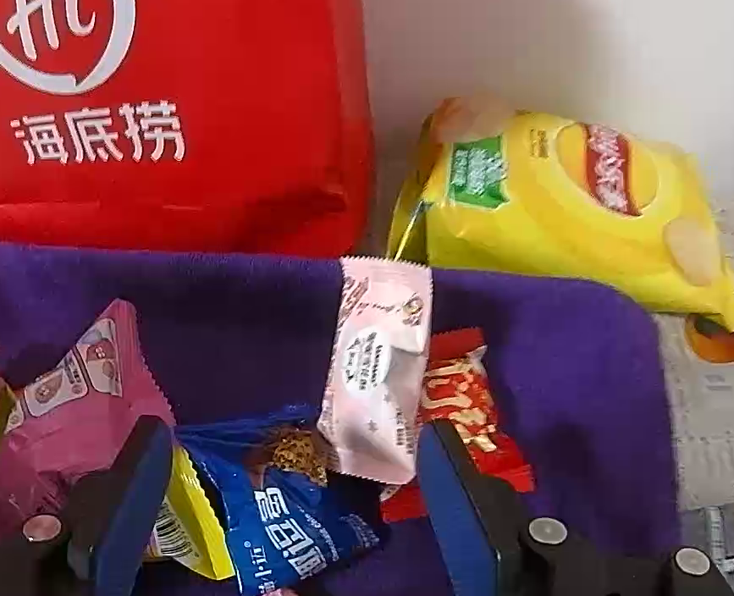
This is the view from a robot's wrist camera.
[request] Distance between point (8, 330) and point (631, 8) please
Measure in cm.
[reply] 38.6 cm
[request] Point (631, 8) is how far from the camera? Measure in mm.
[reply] 239 mm
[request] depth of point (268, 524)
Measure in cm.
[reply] 14.6 cm
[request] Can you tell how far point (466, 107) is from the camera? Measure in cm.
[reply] 27.6 cm
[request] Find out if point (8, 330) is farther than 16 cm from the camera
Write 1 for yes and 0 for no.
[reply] 1
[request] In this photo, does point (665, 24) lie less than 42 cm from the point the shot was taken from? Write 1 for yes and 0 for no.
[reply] 1
